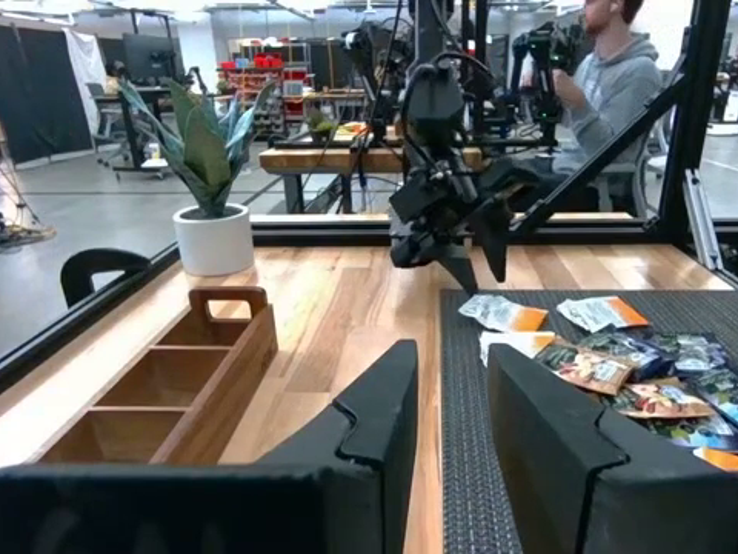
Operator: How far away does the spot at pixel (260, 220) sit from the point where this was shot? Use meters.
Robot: 0.862 m
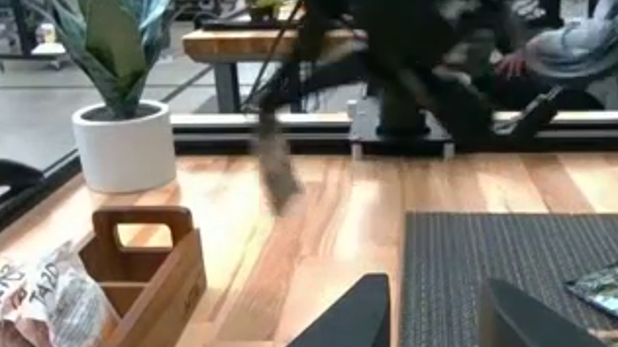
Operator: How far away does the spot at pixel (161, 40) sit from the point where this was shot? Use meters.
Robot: 0.668 m
